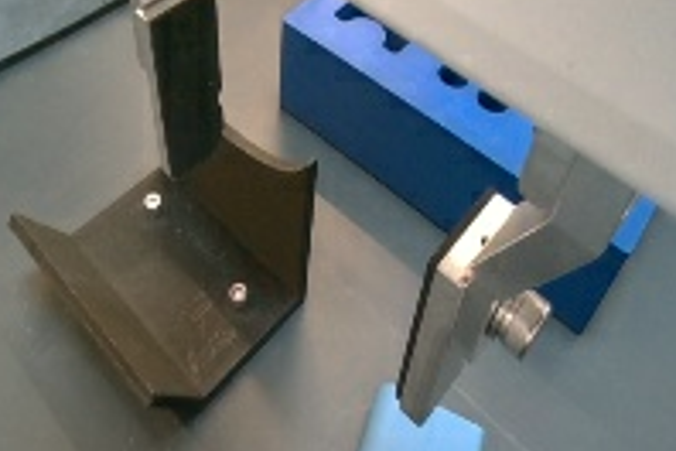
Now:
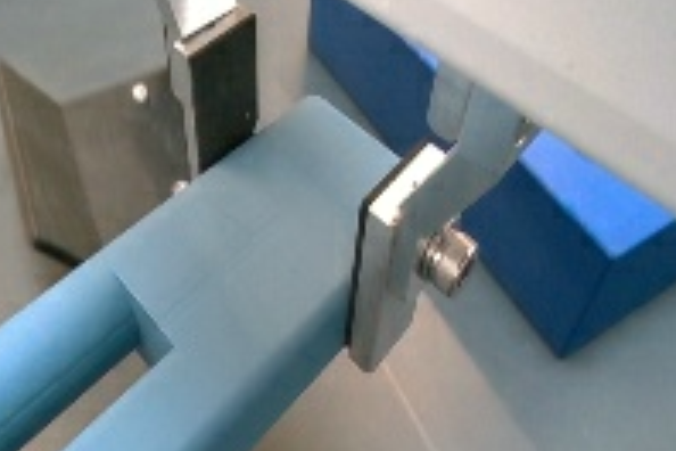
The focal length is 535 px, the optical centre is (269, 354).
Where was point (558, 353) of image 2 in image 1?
[577, 330]
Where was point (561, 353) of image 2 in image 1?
[579, 330]
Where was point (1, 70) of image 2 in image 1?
[24, 224]
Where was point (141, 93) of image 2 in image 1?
[153, 202]
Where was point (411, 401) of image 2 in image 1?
[490, 413]
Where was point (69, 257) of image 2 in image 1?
[174, 398]
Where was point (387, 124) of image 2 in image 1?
[383, 170]
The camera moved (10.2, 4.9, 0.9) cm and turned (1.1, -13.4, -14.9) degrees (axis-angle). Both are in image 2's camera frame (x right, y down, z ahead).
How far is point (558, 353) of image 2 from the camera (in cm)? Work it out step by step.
Same point in image 1: (577, 330)
Lens distortion: small
Corrected for the turn = (577, 330) rotated by (-1.1, 13.4, 14.9) degrees = (766, 450)
Shift in x = 766 - 558 = 208 px
Pixels from centre = 766 - 269 = 497 px
Depth = (focal length × move right - pixels from centre × move ahead) / shift = (535 × 10.2 - 497 × 0.9) / 208 = (5457 - 447.3) / 208 = 5009.7 / 208 = 24.1 cm
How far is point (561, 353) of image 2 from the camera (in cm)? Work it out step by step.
Same point in image 1: (579, 330)
Lens distortion: small
Corrected for the turn = (579, 330) rotated by (-1.1, 13.4, 14.9) degrees = (769, 451)
Shift in x = 769 - 561 = 208 px
Pixels from centre = 769 - 269 = 500 px
Depth = (focal length × move right - pixels from centre × move ahead) / shift = (535 × 10.2 - 500 × 0.9) / 208 = (5457 - 450) / 208 = 5007 / 208 = 24.1 cm
